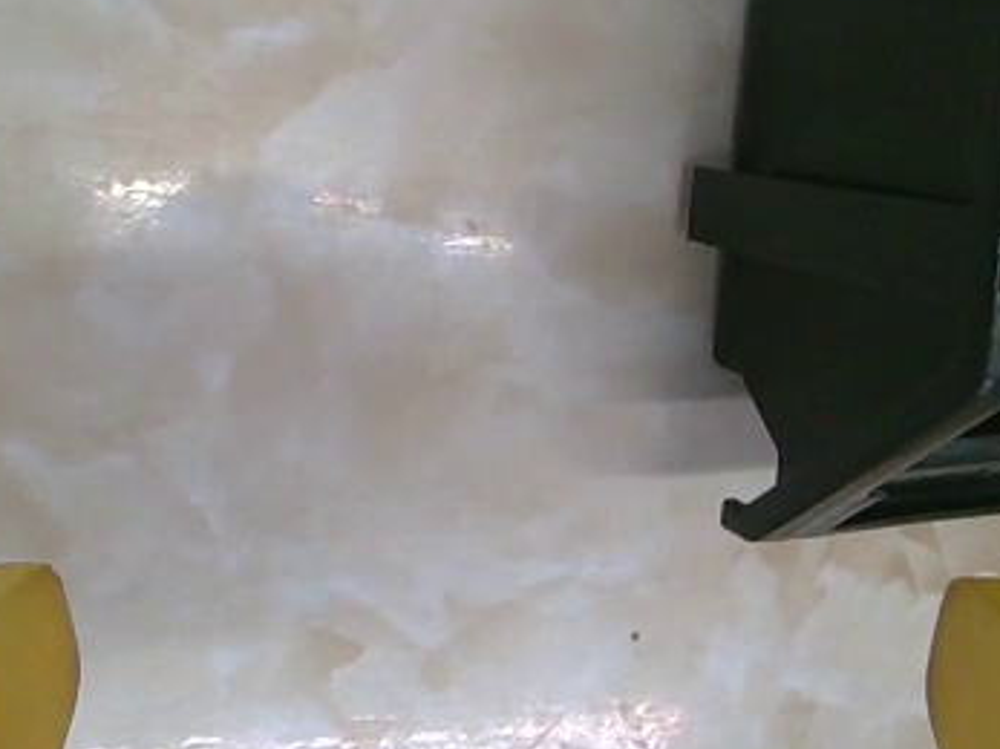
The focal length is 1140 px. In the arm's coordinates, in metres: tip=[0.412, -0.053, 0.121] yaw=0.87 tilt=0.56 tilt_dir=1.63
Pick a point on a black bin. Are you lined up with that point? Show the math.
Black bin: pixel (903, 7)
Where the gripper would land: (240, 375)
Error right in the picture ≈ 0.091 m
Error up in the picture ≈ 0.060 m
Picture right, in the arm's axes = (cos(yaw), sin(yaw)) = (cos(0.87), sin(0.87)) = (0.645, 0.764)
Picture up, in the arm's axes = (-sin(yaw), cos(yaw)) = (-0.764, 0.645)
Move = error right × picture right + error up × picture up = 0.091 × (0.645, 0.764) + 0.060 × (-0.764, 0.645) = (0.013, 0.108) m
Goal = tip + move = (0.412, -0.053) + (0.013, 0.108) = (0.425, 0.055) m
Length of the move = √(0.013² + 0.108²) = 0.109 m
Lined up (within 0.02 m)? 0.109 ≥ 0.02, so no
